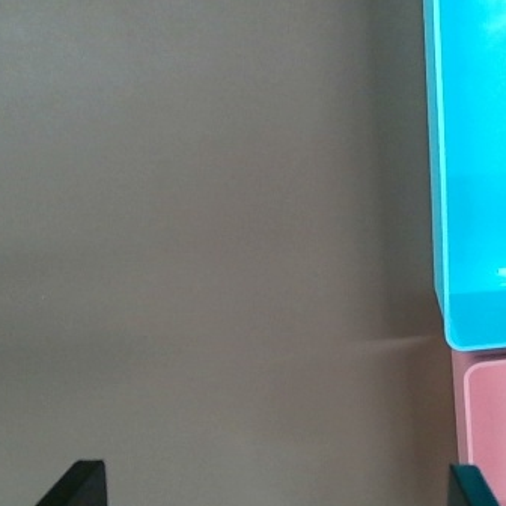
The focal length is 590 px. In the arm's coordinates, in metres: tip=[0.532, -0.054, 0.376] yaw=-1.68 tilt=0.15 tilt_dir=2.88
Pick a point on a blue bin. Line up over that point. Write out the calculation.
Blue bin: pixel (438, 130)
Going straight down, the gripper lands at: (313, 225)
Error right in the image ≈ 0.090 m
Error up in the image ≈ 0.086 m
Image right, in the arm's axes = (cos(yaw), sin(yaw)) = (cos(-1.68), sin(-1.68)) = (-0.109, -0.994)
Image up, in the arm's axes = (-sin(yaw), cos(yaw)) = (0.994, -0.109)
Move = error right × image right + error up × image up = 0.090 × (-0.109, -0.994) + 0.086 × (0.994, -0.109) = (0.076, -0.099) m
Goal = tip + move = (0.532, -0.054) + (0.076, -0.099) = (0.608, -0.153) m
Length of the move = √(0.076² + (-0.099)²) = 0.125 m
Lined up to begin with (within 0.02 m)? 0.125 ≥ 0.02, so no
